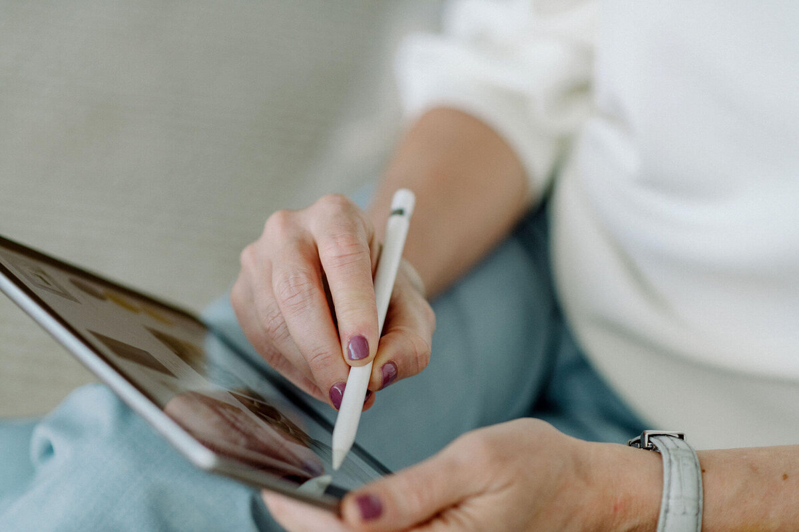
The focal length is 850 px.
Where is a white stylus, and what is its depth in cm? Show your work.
Pixel: (383, 298)
Edge pixels: (335, 468), (407, 191)
Span in the image = √((407 − 335)² + (468 − 191)²) = 286 px
Real span ≈ 12.1 cm
Depth = focal length × real span / span in the image = 850 × 12.1 / 286 = 36.0 cm
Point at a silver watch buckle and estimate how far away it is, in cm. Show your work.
Pixel: (650, 444)
Edge pixels: (627, 444), (684, 433)
Span in the image = √((684 − 627)² + (444 − 433)²) = 58 px
Real span ≈ 2.4 cm
Depth = focal length × real span / span in the image = 850 × 2.4 / 58 = 35.2 cm
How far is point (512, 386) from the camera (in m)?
0.47
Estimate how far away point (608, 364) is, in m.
0.47
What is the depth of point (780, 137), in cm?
37.8
